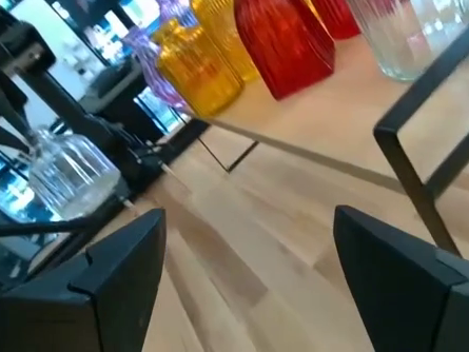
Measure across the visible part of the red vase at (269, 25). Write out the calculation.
Actual size ≈ 5.4 cm
Edge pixels: (243, 40), (306, 5)
Size in pixels = sqrt((306 - 243)^2 + (40 - 5)^2) = 72 px
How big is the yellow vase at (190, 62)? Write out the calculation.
Actual size ≈ 9.6 cm
Edge pixels: (161, 27), (227, 105)
Size in pixels = sqrt((227 - 161)^2 + (105 - 27)^2) = 102 px
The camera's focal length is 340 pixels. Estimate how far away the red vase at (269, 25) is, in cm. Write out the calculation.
Depth = focal length * actual size / size in pixels = 340 * 5.4 / 72 = 25.5 cm
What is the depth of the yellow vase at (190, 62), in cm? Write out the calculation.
Depth = focal length * actual size / size in pixels = 340 * 9.6 / 102 = 32.0 cm
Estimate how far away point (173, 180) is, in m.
0.673
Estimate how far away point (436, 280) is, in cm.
6.2
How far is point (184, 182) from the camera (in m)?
0.638
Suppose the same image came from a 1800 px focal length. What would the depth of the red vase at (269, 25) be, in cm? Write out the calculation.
Depth = focal length * actual size / size in pixels = 1800 * 5.4 / 72 = 135.0 cm
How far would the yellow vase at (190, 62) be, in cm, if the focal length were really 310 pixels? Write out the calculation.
Depth = focal length * actual size / size in pixels = 310 * 9.6 / 102 = 29.2 cm
